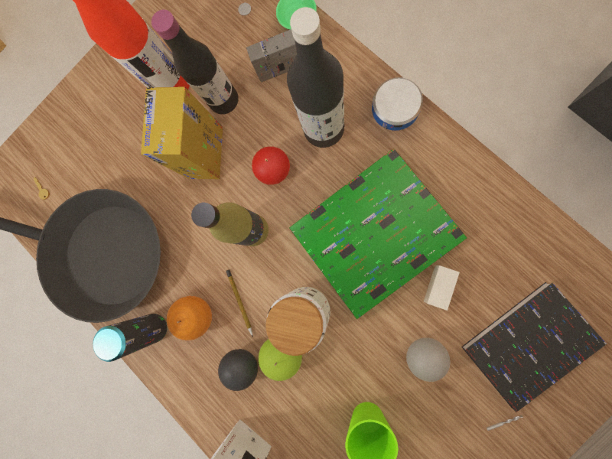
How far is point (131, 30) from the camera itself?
52.0 cm

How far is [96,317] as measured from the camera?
2.131 feet

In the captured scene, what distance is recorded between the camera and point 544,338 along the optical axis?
0.577m

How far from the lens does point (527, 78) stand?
1466 mm

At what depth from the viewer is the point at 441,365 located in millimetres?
550

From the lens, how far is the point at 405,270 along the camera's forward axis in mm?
607

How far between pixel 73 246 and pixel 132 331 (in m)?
0.257

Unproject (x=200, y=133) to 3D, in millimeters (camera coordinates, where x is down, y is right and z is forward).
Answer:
(-156, -171, 589)

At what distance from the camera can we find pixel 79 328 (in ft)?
5.237

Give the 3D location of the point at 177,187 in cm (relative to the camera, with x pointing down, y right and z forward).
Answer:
(-7.9, -24.4, 69.1)

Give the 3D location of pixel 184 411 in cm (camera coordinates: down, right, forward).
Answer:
(32.8, -21.9, 65.4)

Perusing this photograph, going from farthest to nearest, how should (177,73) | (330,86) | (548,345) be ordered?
(177,73)
(548,345)
(330,86)

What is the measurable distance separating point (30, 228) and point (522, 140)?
5.311ft

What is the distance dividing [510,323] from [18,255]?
6.452 feet

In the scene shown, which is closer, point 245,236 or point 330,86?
point 330,86

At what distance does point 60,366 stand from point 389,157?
172.2 centimetres

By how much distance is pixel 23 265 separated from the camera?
165.2 centimetres

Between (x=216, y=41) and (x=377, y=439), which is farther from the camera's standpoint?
(x=216, y=41)

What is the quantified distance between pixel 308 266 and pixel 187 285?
0.754ft

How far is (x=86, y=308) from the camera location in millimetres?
667

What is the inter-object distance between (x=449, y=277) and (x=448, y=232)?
0.245ft

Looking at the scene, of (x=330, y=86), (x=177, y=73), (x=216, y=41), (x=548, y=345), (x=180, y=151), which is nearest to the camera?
(x=330, y=86)
